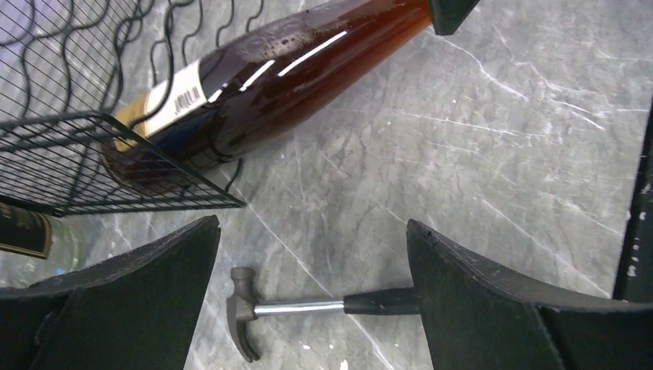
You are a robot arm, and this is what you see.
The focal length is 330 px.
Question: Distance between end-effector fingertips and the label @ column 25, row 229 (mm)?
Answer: roughly 256 mm

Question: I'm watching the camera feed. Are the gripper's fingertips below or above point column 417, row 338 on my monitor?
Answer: The gripper's fingertips appear above point column 417, row 338 in the photo.

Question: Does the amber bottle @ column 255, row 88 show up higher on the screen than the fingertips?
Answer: Yep.

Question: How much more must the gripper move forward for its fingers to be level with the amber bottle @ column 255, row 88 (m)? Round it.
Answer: 0.10 m or so.

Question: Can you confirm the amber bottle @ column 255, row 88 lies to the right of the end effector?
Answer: Nope

